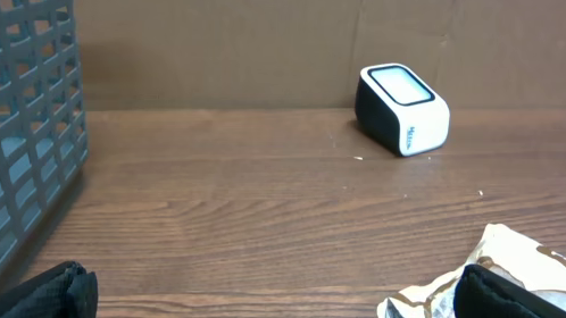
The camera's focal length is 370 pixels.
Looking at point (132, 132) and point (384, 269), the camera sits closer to point (384, 269).
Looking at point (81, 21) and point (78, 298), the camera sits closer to point (78, 298).
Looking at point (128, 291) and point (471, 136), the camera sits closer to point (128, 291).
